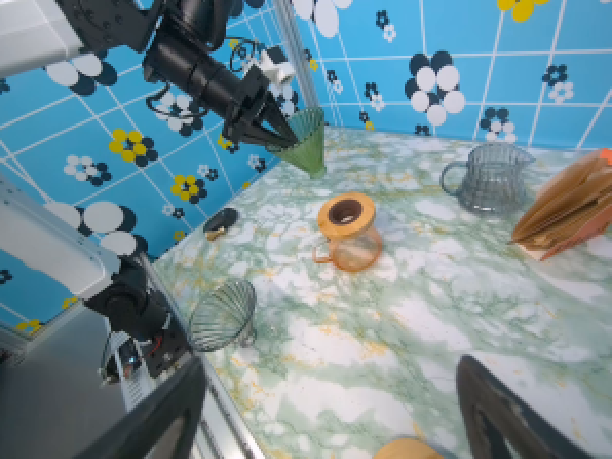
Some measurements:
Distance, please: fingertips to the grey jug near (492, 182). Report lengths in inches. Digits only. 17.1
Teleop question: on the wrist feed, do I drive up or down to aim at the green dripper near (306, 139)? up
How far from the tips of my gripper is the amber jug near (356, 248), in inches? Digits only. 16.2
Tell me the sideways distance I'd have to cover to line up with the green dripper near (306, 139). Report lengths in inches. left by 1.1
